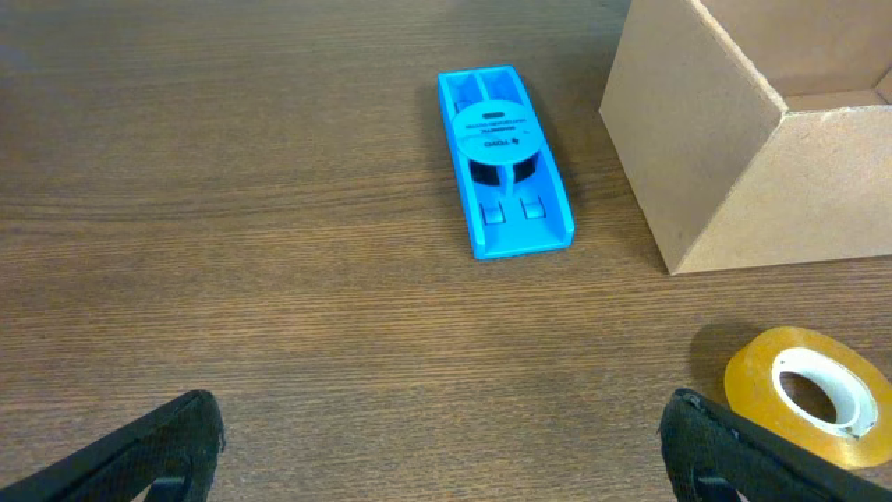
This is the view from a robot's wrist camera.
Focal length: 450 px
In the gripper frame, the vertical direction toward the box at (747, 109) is up.
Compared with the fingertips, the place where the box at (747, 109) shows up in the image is higher.
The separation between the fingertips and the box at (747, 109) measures 6.2 in.
